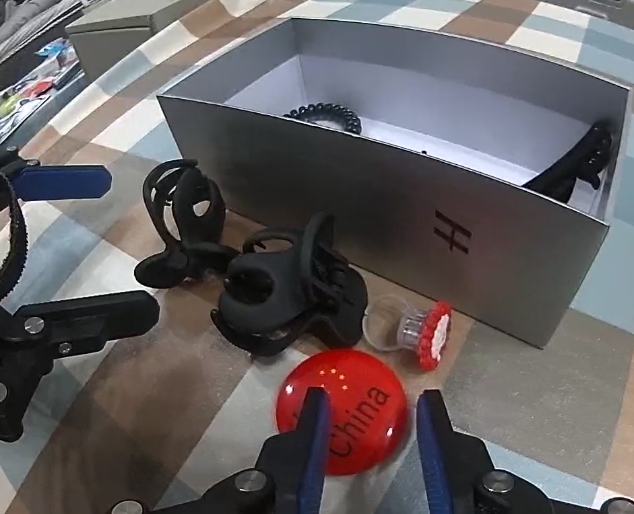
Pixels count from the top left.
Q: How far from the camera would you say the round red badge at pixel column 355, row 432 is?
A: about 0.118 m
Q: Work out how far the black clip at pixel column 577, row 162 is from the camera's viewpoint.
A: about 0.138 m
Q: I'd like the distance from the camera to the box at pixel column 397, row 202.
A: about 0.125 m
Q: Range to pixel column 205, row 15?
A: about 0.427 m
Q: From the camera, how far is pixel column 437, row 481?
A: about 0.077 m
Q: Is pixel column 549, row 25 located more distant from the camera compared to pixel column 313, row 451? Write 1 for yes and 0 for no.
A: 1
Q: Less than 0.06 m between the lens and pixel column 261, row 255? Write 1 for yes and 0 for no.
A: 0
